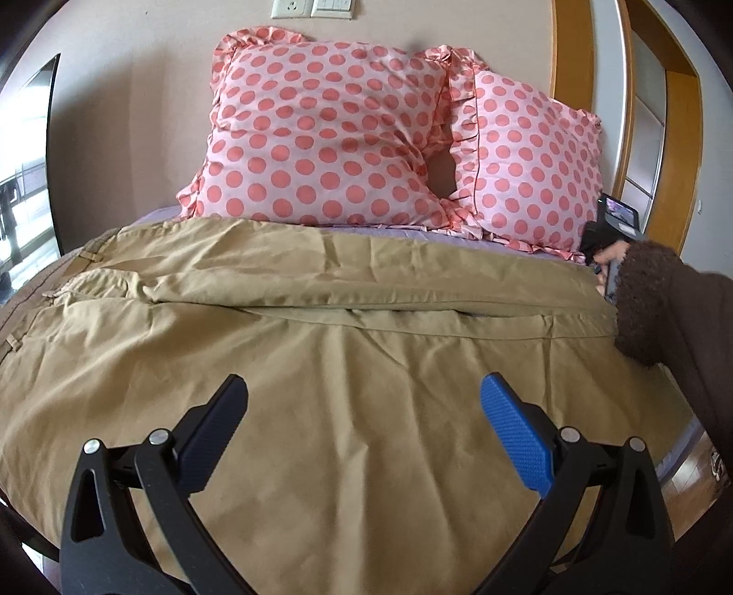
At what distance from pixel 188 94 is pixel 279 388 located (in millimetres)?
658

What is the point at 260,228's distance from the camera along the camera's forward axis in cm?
35.5

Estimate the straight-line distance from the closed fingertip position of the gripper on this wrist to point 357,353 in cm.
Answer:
6.2

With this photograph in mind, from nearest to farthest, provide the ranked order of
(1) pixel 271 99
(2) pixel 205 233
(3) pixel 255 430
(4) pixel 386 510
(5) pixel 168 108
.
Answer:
(4) pixel 386 510 → (3) pixel 255 430 → (2) pixel 205 233 → (1) pixel 271 99 → (5) pixel 168 108

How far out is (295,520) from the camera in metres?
0.093

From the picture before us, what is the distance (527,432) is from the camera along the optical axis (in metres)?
0.069

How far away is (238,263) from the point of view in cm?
27.6

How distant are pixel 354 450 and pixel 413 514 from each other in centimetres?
4.6

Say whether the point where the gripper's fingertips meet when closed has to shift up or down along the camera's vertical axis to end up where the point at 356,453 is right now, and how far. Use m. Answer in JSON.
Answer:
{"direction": "down", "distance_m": 0.045}

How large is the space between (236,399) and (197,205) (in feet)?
1.307

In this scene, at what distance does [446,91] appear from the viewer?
440mm

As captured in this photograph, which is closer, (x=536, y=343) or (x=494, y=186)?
(x=536, y=343)

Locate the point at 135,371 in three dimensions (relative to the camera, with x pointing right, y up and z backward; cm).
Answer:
(-15.0, -4.7, -13.3)

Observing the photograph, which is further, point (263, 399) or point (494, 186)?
point (494, 186)

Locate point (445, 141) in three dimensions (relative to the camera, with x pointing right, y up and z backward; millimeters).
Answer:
(164, 323, -496)

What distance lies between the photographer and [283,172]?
370 millimetres

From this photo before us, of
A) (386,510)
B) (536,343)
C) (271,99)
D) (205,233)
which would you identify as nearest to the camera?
(386,510)

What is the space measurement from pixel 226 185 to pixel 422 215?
0.311 m

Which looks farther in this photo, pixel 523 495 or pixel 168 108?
pixel 168 108

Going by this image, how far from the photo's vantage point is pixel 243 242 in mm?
318

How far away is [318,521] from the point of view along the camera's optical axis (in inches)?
3.74

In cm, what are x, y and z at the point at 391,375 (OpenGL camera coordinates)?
(1.6, -5.0, -17.9)

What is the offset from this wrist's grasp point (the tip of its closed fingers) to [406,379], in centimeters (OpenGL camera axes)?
(2.7, -1.7, -4.7)

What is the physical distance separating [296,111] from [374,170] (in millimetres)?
167

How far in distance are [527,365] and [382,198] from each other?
315 mm

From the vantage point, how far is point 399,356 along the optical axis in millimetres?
195

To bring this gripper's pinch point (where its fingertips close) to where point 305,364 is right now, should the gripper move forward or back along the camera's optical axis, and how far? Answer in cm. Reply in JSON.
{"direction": "forward", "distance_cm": 4.8}
